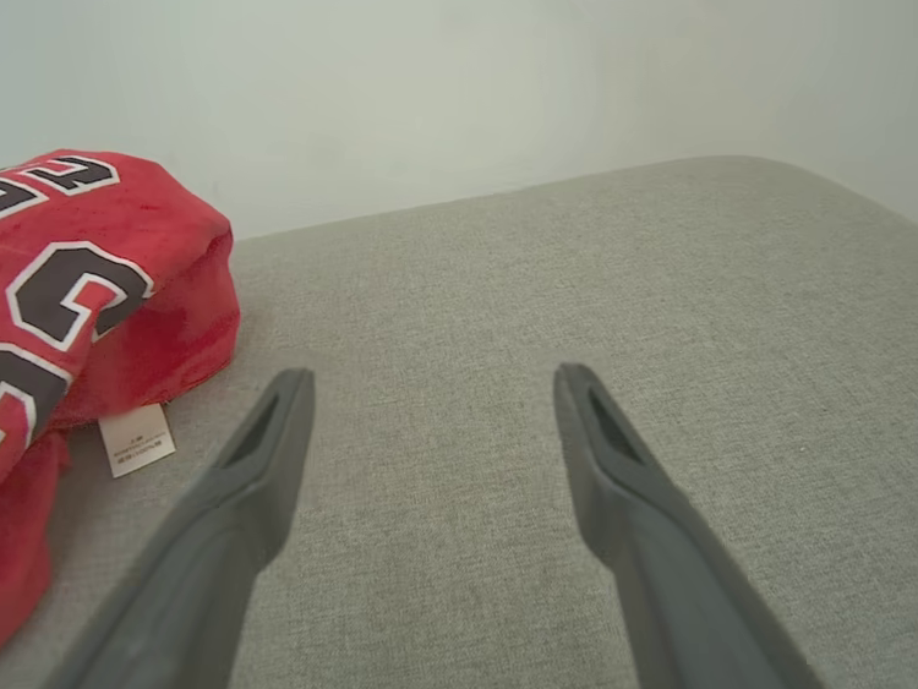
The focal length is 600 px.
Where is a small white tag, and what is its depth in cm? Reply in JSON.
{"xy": [136, 433], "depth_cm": 26.3}
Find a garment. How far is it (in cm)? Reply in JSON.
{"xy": [38, 323], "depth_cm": 19.8}
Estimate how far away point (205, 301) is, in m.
0.28
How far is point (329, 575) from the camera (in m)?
0.20
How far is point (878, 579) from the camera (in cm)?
18.2
